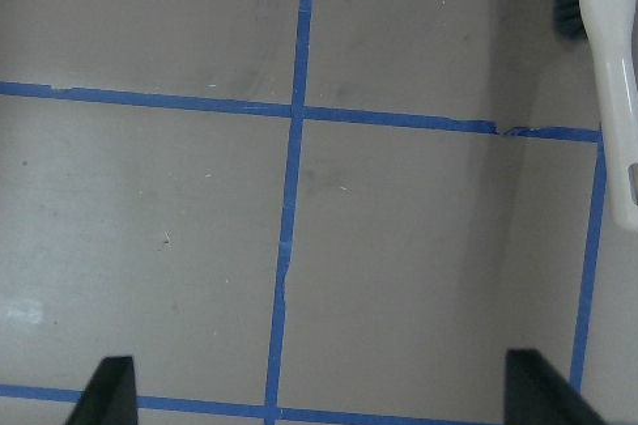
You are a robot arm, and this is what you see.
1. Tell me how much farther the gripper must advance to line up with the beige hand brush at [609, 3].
26.0 centimeters.
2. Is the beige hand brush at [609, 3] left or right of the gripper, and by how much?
Right by 21.7 centimeters.
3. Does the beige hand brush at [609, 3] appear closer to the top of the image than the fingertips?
Yes.
